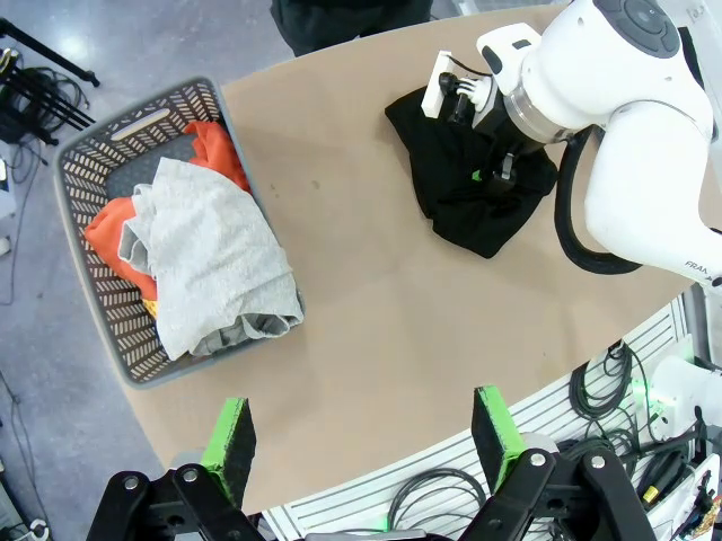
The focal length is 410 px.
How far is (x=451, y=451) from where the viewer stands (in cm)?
71.8

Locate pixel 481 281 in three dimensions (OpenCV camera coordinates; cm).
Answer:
(17.4, 1.2, 56.3)

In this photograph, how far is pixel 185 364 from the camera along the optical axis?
16.50 inches

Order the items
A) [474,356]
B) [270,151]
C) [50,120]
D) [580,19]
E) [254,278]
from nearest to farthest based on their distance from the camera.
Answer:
1. [580,19]
2. [254,278]
3. [270,151]
4. [474,356]
5. [50,120]

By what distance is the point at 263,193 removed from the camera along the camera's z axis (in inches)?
20.83

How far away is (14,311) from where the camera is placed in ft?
4.237

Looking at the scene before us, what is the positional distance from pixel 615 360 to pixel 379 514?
58.6cm

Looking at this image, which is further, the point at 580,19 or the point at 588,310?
the point at 588,310

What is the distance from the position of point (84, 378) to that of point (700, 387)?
6.482 ft

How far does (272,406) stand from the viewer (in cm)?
53.7

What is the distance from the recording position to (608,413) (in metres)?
0.741

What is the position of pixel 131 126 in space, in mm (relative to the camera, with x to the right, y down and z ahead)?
(-279, -179, 423)

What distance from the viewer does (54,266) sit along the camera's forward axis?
1315 millimetres

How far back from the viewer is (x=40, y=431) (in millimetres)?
1305

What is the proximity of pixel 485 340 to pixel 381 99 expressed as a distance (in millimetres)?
377

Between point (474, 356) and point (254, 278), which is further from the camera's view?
point (474, 356)

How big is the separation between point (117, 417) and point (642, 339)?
5.760ft

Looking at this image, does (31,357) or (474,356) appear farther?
(31,357)

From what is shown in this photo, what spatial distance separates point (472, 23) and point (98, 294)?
66.5cm

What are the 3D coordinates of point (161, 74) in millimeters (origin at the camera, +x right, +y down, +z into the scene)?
(-780, -784, 1349)

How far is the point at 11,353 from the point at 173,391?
1484 mm

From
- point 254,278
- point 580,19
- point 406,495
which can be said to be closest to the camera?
point 580,19

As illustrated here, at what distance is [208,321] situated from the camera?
0.333m
